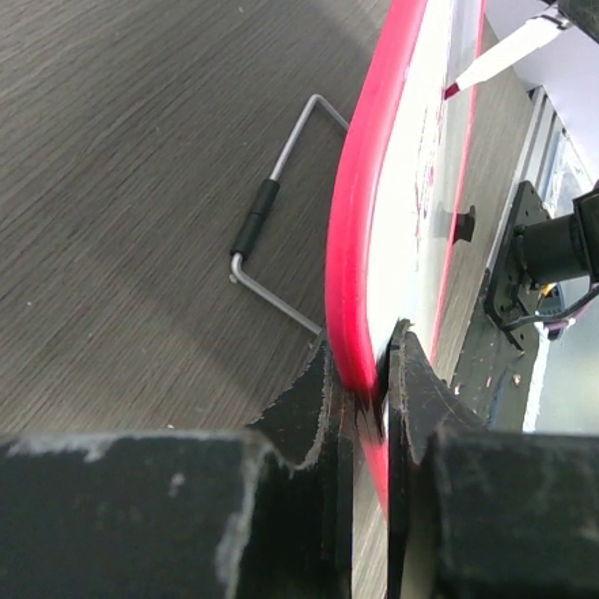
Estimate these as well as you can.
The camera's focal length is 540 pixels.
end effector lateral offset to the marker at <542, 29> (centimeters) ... 5.9 right
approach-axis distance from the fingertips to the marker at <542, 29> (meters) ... 0.096
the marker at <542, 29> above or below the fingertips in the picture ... above
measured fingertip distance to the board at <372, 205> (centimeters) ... 6.9
